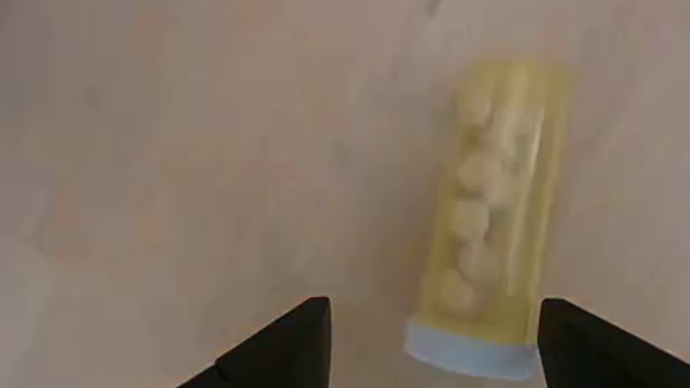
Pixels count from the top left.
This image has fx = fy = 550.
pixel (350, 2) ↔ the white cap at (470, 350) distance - 8 centimeters
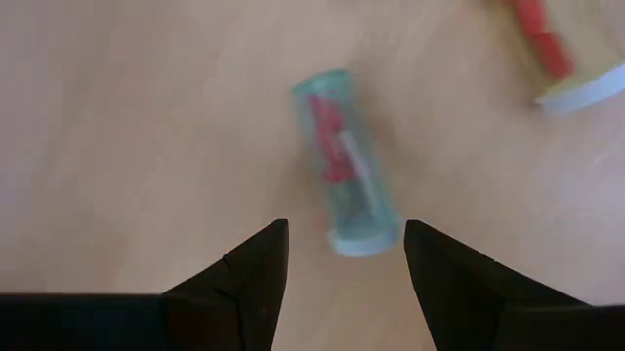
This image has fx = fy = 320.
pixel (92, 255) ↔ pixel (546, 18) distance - 21 centimeters
